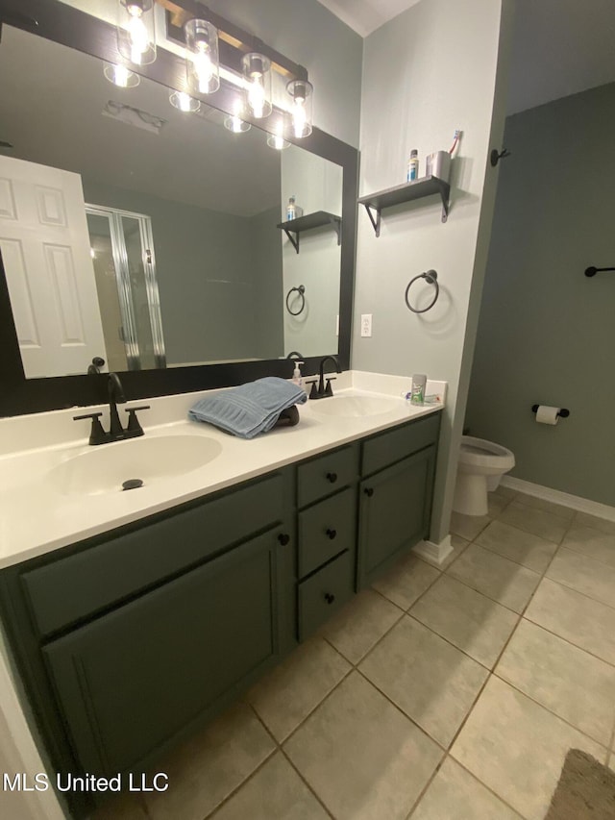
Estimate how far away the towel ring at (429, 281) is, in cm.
146.9
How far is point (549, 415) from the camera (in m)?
2.15
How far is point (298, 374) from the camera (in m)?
1.58
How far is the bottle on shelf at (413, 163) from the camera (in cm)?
137.9
